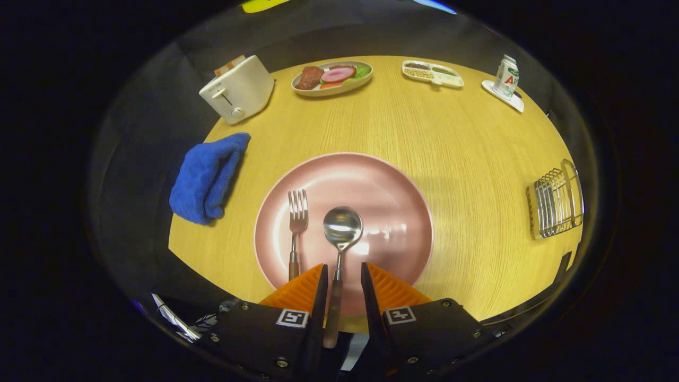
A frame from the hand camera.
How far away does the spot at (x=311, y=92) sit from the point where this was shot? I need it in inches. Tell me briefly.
Close to 12.0 inches.
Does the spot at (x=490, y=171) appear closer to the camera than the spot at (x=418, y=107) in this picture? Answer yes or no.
Yes
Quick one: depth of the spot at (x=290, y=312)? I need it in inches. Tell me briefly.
Looks like 2.6 inches.
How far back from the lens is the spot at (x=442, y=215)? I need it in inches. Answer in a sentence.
The spot at (x=442, y=215) sits about 8.3 inches away.
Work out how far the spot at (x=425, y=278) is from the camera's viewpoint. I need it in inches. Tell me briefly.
7.5 inches, roughly.
